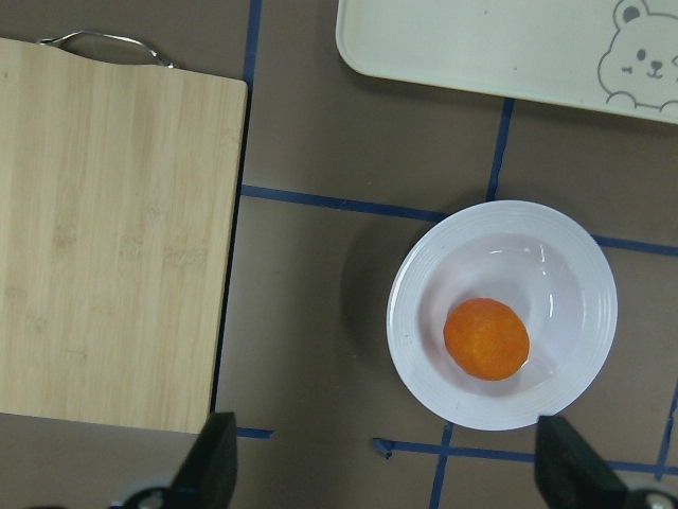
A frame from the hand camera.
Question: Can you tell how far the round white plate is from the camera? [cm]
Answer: 46.9 cm, roughly.

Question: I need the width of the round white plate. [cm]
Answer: Roughly 21.9 cm.

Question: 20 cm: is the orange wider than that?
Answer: No.

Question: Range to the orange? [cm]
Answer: The camera is 42.4 cm from the orange.

